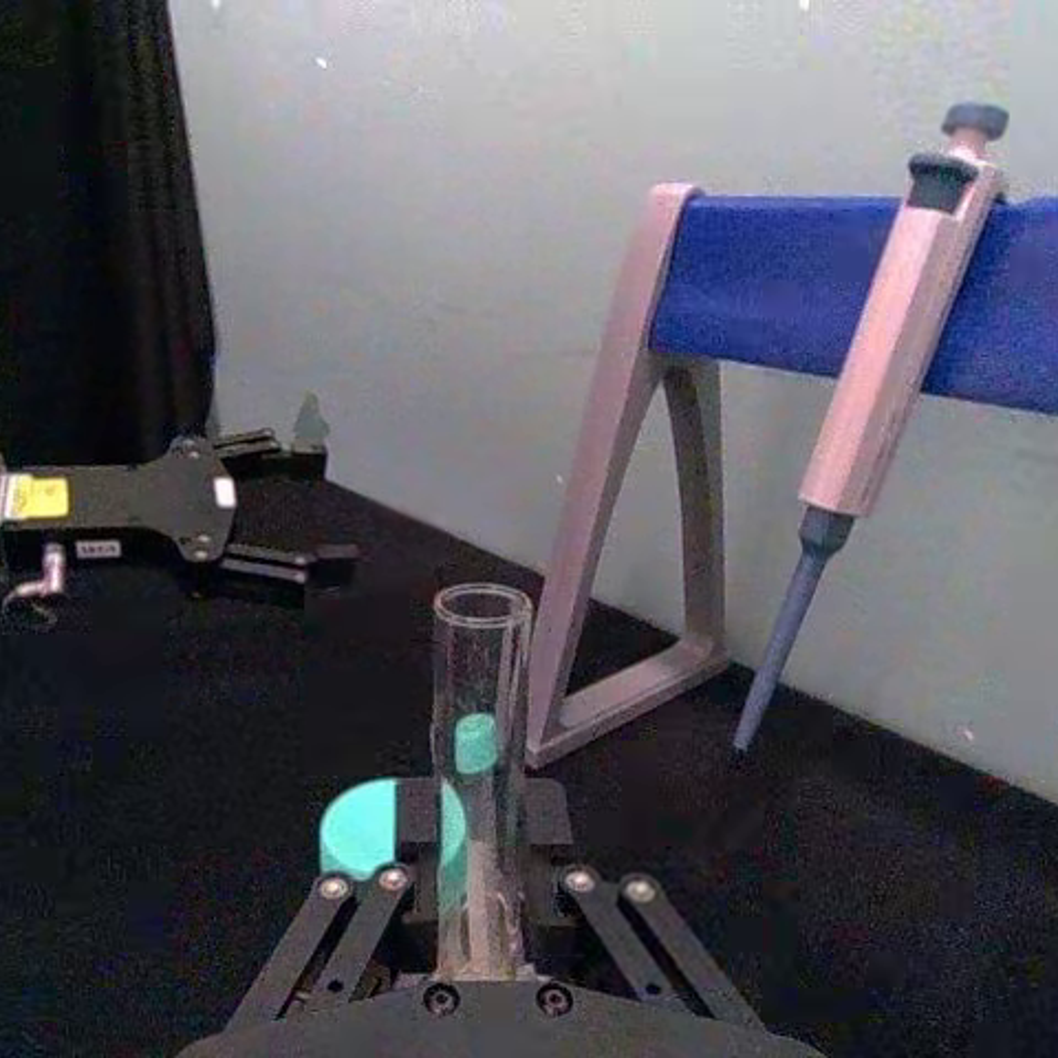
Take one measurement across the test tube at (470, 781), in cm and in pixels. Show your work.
True size ~ 1.3 cm
Edge pixels: (440, 781), (522, 783)
Apparent size = sqrt((522 - 440)**2 + (783 - 781)**2) = 82 px
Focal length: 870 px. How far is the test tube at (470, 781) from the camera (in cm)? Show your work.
Depth = focal length * true size / apparent size = 870 * 1.3 / 82 = 13.8 cm
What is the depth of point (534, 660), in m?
0.430
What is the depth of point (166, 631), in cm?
55.5
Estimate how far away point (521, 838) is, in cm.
14.4
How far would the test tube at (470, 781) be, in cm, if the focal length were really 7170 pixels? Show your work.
Depth = focal length * true size / apparent size = 7170 * 1.3 / 82 = 113.7 cm
